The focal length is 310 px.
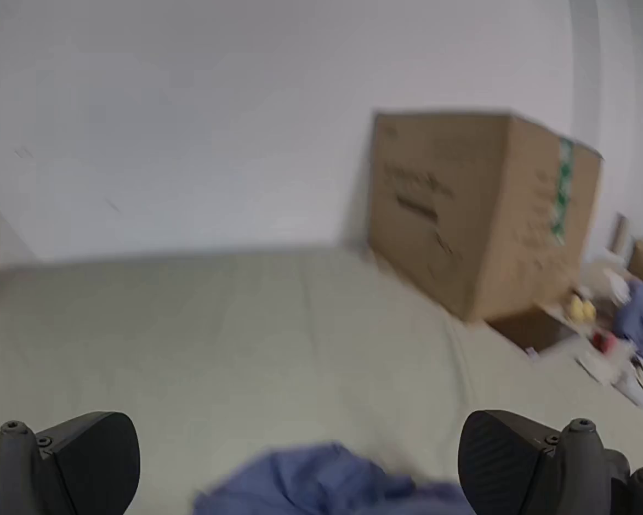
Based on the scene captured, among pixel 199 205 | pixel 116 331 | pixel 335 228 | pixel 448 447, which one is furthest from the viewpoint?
pixel 335 228

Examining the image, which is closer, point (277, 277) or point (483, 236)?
point (483, 236)

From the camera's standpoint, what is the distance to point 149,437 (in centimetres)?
35.9

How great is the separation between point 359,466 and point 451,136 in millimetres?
726

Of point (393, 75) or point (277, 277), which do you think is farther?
point (393, 75)

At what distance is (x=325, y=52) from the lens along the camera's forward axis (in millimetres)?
930

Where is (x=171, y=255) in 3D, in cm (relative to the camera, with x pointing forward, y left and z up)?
(100.3, 52.1, 0.8)

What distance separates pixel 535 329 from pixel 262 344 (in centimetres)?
71.7

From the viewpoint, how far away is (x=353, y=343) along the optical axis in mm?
640

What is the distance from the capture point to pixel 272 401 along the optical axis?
1.536 ft

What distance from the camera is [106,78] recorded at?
711 mm

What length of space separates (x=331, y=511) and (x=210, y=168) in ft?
3.177

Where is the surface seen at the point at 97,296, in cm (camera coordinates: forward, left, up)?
(71.5, 62.5, -10.7)

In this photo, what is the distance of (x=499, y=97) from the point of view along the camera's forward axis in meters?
1.235

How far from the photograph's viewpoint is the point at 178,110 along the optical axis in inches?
33.22

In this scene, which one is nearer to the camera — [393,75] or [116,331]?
[116,331]

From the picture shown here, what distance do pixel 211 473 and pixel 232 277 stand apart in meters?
0.633

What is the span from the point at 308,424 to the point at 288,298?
15.93 inches

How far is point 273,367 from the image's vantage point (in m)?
0.551

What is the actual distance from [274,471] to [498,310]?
694mm

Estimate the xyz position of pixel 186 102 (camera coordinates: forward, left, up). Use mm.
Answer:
(843, 418, 495)

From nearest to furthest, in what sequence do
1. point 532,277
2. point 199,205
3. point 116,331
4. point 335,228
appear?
1. point 116,331
2. point 532,277
3. point 199,205
4. point 335,228

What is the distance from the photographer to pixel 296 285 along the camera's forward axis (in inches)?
34.48
